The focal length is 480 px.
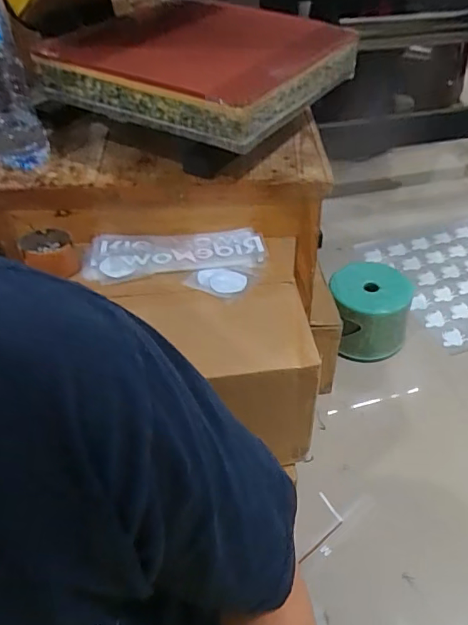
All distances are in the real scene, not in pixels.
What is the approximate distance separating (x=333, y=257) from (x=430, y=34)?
84.7 cm

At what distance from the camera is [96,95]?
2.723 feet

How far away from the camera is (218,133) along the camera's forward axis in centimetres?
73.3

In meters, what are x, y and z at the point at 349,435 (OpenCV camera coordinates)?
(0.315, 0.338, 1.250)

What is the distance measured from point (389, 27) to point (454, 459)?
1.613 metres

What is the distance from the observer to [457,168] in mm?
2543

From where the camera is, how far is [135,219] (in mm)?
894

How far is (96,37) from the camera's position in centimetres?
99.6

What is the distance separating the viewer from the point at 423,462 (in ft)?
3.876

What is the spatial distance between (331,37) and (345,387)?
85.0cm

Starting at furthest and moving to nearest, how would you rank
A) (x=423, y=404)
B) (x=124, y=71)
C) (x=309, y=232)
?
(x=423, y=404) > (x=309, y=232) > (x=124, y=71)

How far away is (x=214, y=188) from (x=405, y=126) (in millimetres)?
1371

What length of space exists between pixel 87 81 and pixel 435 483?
109.5 centimetres

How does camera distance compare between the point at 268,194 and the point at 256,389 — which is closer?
the point at 256,389

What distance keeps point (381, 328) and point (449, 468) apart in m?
0.421

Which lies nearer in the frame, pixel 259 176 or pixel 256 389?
pixel 256 389

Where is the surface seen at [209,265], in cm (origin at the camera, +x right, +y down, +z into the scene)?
(-3.6, -6.7, 84.2)

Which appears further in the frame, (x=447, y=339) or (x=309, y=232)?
(x=447, y=339)

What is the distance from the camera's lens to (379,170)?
2673 millimetres

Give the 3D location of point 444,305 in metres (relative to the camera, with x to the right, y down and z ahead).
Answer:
(0.700, -0.011, 1.582)

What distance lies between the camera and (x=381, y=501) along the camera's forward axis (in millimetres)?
1104

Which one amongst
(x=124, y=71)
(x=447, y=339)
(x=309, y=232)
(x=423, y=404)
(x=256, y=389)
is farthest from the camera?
(x=447, y=339)

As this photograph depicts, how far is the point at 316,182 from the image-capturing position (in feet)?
2.772
